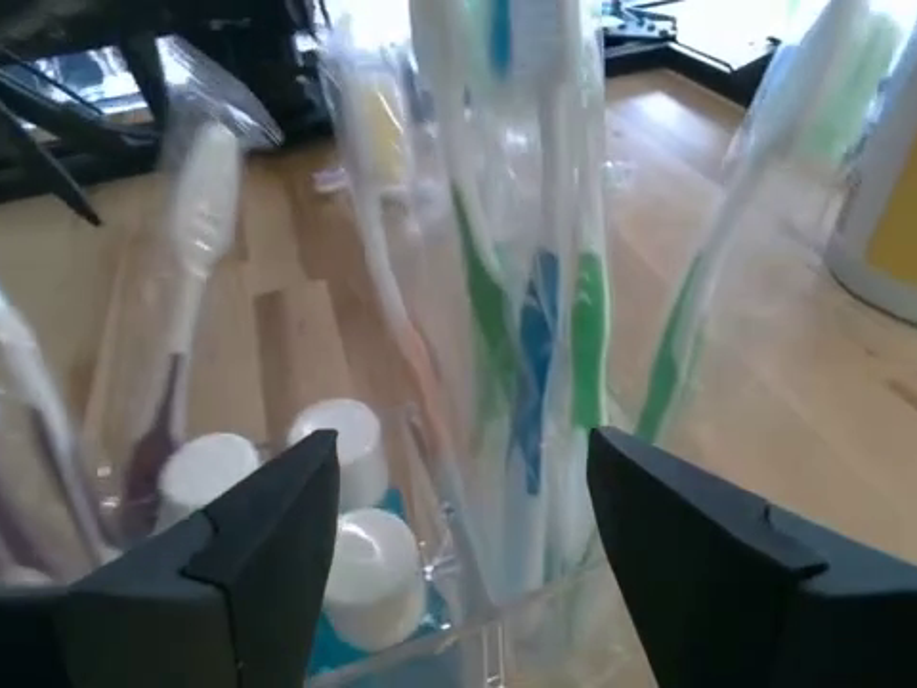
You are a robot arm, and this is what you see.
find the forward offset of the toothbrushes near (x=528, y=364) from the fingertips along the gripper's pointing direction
Still 4.8 cm.
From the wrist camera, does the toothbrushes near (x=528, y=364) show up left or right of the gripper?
Right.
